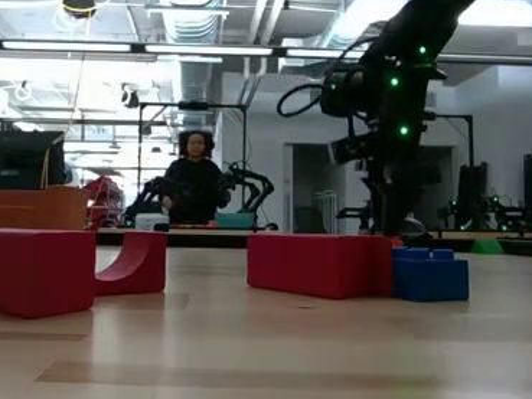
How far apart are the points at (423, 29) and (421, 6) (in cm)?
3.0
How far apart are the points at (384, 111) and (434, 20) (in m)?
0.116
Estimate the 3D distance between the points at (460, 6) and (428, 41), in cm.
5.1
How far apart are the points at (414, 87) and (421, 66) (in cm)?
2.5
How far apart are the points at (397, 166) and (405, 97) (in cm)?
10.7
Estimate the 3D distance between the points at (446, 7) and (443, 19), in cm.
1.3
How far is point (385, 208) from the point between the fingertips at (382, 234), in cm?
5.6
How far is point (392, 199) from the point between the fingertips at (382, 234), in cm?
6.2
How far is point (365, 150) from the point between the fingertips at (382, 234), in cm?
11.7
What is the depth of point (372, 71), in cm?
62.5
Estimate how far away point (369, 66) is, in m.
0.612
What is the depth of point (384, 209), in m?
0.576
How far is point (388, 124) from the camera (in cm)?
58.0
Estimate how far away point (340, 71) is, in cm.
65.3
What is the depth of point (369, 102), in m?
0.618
